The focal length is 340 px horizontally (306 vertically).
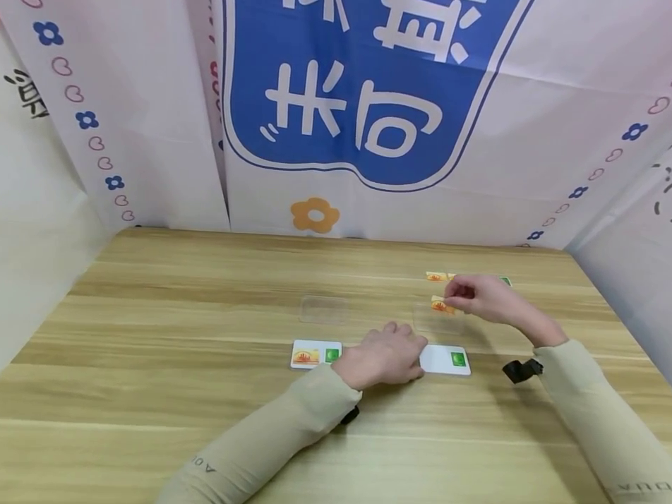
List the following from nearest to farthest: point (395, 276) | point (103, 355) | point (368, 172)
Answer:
1. point (103, 355)
2. point (368, 172)
3. point (395, 276)

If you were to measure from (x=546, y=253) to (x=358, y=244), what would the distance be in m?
0.429

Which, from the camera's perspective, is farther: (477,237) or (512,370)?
(477,237)

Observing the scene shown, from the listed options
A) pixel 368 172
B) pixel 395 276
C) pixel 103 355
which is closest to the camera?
pixel 103 355

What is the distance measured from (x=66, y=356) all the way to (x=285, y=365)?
1.081ft

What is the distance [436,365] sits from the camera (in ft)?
1.725

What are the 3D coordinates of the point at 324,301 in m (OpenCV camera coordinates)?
(-0.021, 0.099, 0.610)

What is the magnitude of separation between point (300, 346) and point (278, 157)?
36.3cm

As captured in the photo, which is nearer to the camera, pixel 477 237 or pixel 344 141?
pixel 344 141

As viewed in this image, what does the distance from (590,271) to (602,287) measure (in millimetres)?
46

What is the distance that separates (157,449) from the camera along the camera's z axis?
0.412 meters

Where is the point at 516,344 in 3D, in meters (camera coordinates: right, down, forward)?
(0.303, 0.172, 0.571)

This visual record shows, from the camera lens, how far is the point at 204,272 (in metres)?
0.632

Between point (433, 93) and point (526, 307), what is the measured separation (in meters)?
0.353

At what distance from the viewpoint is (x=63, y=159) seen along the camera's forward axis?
1.808ft

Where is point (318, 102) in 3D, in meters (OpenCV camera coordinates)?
(-0.027, -0.262, 0.537)

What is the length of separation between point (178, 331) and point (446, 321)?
0.452 m

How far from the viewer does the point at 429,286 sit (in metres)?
0.668

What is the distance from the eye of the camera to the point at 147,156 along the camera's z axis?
24.92 inches

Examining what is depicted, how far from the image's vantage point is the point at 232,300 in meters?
0.598

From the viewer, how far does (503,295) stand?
1.453ft

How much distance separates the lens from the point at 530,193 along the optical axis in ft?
2.154

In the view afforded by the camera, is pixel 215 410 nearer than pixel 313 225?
Yes
